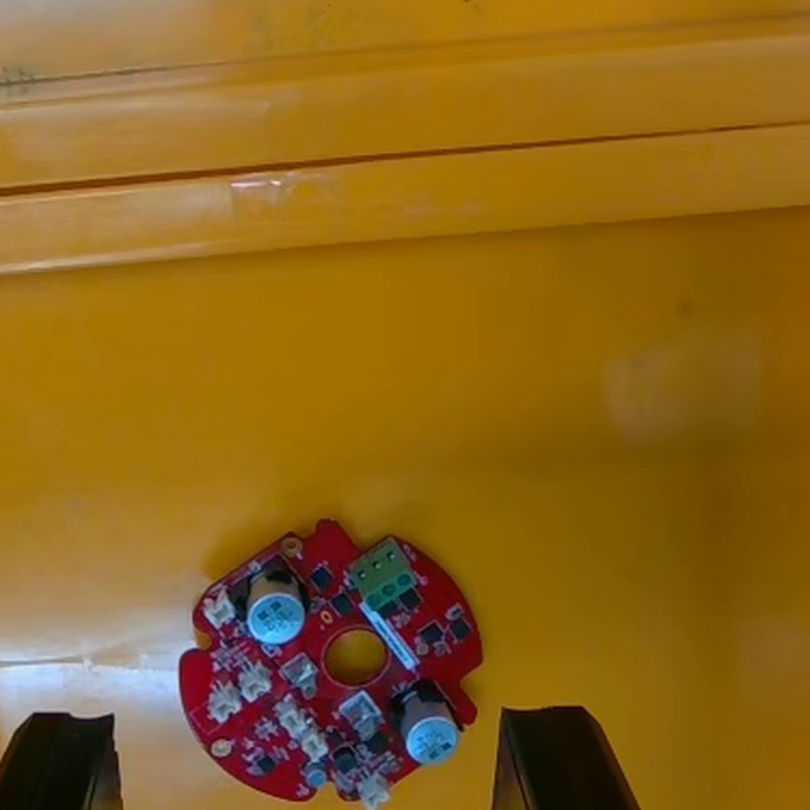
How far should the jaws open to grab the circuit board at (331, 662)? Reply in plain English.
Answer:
The width of the circuit board at (331, 662) is 9.1 cm.
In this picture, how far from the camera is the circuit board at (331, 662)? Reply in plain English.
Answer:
Relative to the camera, the circuit board at (331, 662) sits at a depth of 25.8 cm.
